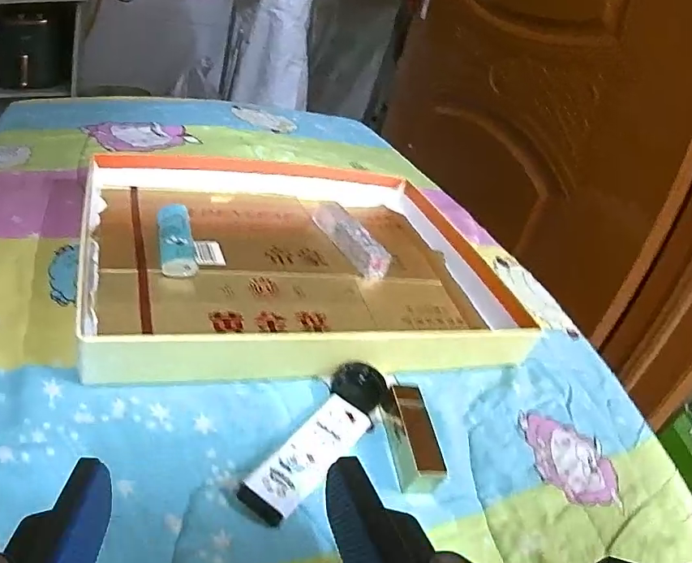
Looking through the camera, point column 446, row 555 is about 3.1 inches away.
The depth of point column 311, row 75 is 70.6 inches.
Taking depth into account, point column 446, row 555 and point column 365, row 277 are 11.4 inches apart.
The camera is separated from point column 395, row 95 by 49.5 inches.
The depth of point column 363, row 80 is 61.2 inches.
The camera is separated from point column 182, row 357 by 8.9 inches.
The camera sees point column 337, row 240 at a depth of 15.2 inches.
